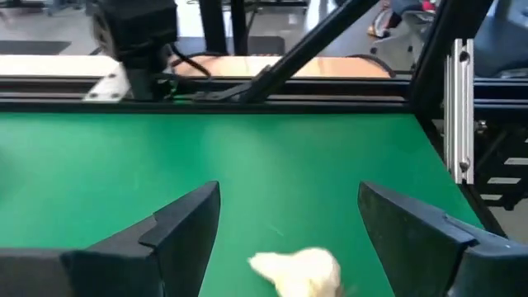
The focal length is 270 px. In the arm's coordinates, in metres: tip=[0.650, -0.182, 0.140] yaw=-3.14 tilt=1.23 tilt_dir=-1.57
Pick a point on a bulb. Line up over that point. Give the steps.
Bulb: pixel (298, 268)
Spot straight below the gripper: below the picture
Offset right in the picture: about 0.011 m
Offset up in the picture: about 0.015 m
Picture right, in the arm's axes = (cos(yaw), sin(yaw)) = (cos(-3.14), sin(-3.14)) = (-1.000, -0.002)
Picture up, in the arm's axes = (-sin(yaw), cos(yaw)) = (0.002, -1.000)
Move = offset right * picture right + offset up * picture up = 0.011 * (-1.000, -0.002) + 0.015 * (0.002, -1.000) = (-0.011, -0.015) m
New position = tip + move = (0.650, -0.182) + (-0.011, -0.015) = (0.639, -0.197) m
Length of the move = sqrt((-0.011)^2 + (-0.015)^2) = 0.019 m
Lined up to begin with (within 0.02 m)? 0.019 < 0.02, so yes
